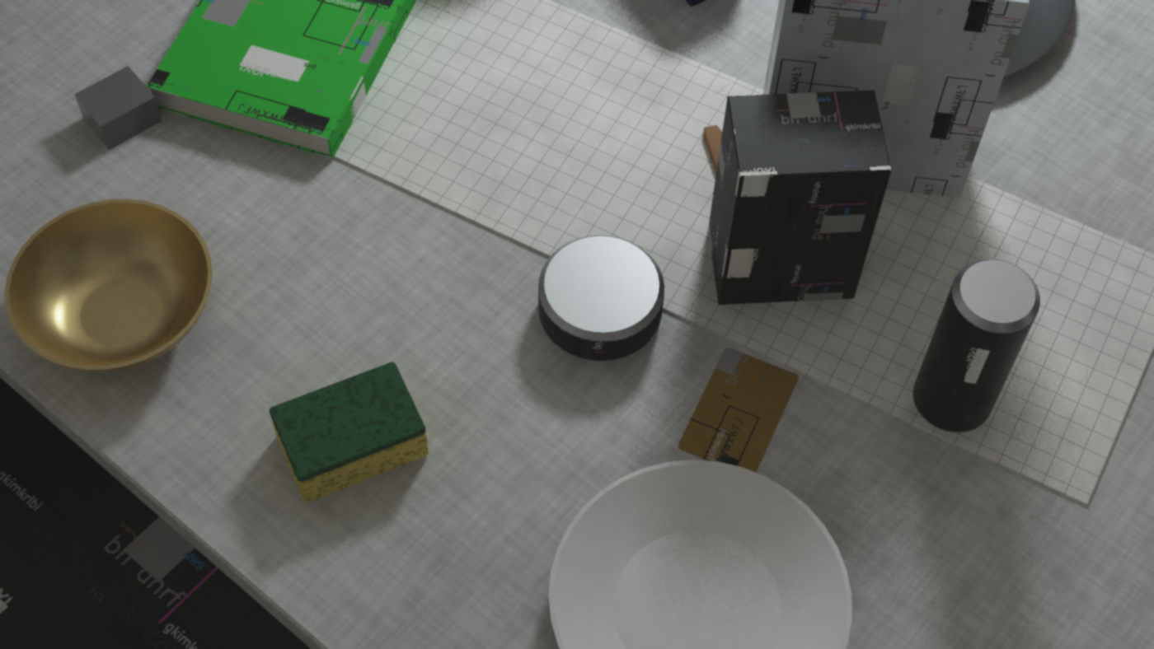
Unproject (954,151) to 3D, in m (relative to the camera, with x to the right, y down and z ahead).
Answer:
(0.263, -0.121, 1.162)

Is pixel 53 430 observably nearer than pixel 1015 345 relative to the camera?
No

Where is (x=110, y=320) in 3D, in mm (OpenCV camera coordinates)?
(-317, -3, 1137)

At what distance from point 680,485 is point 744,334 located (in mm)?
133

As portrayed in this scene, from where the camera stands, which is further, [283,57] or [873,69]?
[283,57]

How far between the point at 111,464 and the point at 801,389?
457mm

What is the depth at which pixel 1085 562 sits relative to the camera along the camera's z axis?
1.059 metres

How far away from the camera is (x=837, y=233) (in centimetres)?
108.9

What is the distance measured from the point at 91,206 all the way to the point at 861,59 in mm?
528

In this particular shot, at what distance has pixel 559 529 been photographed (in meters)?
1.065

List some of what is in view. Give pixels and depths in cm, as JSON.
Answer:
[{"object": "box", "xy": [796, 195], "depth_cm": 105.0}]

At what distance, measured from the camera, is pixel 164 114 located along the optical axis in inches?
48.70

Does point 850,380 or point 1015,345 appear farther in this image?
point 850,380

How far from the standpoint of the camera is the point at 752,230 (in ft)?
3.541

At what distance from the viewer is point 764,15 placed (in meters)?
1.300

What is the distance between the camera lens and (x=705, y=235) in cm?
118.5

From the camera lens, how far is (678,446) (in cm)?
109.7

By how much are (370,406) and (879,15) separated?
40.8cm
